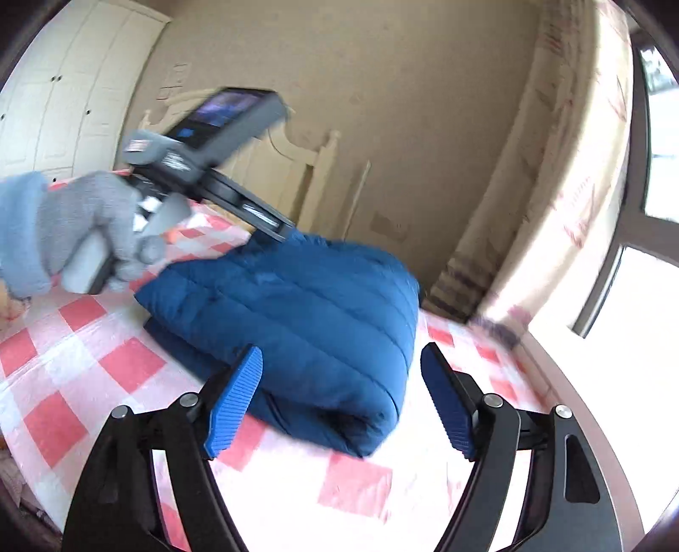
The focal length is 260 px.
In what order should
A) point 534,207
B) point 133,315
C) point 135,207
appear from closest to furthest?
1. point 135,207
2. point 133,315
3. point 534,207

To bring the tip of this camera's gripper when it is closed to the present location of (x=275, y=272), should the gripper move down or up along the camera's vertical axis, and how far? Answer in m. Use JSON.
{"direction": "up", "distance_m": 0.044}

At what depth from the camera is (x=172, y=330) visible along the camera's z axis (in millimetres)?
179

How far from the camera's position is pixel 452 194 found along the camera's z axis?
3.534 feet

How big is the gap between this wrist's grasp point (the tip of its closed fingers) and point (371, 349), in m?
0.061

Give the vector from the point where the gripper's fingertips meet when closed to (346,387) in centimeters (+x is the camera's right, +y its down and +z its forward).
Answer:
(0.2, 3.2, 2.9)

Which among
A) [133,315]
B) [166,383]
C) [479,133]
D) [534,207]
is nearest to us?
[166,383]

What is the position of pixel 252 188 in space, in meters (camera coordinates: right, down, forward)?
(-0.454, -0.468, 1.222)

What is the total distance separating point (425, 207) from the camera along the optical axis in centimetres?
112.3

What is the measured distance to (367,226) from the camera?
47.53 inches

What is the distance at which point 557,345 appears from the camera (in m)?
0.427

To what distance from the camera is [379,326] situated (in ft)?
0.697

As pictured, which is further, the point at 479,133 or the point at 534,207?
the point at 479,133

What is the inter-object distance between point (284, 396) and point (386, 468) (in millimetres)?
110

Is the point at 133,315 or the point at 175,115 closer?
the point at 133,315

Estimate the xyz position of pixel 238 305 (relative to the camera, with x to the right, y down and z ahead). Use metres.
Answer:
(-0.077, 0.019, 0.185)

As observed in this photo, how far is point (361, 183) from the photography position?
1.076 meters

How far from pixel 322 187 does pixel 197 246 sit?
800mm

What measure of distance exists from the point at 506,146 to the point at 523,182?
0.153 m

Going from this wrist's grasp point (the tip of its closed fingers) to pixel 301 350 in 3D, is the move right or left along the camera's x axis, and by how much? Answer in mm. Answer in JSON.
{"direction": "left", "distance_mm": 28}

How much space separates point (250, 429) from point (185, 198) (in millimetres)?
179

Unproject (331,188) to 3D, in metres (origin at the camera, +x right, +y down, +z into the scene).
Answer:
(-0.046, -0.434, 1.184)

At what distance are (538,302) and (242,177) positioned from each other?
4.414 feet

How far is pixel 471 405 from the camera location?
68 mm

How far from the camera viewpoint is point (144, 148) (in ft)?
0.367

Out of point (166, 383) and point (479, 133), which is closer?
point (166, 383)

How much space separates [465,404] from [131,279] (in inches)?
8.83
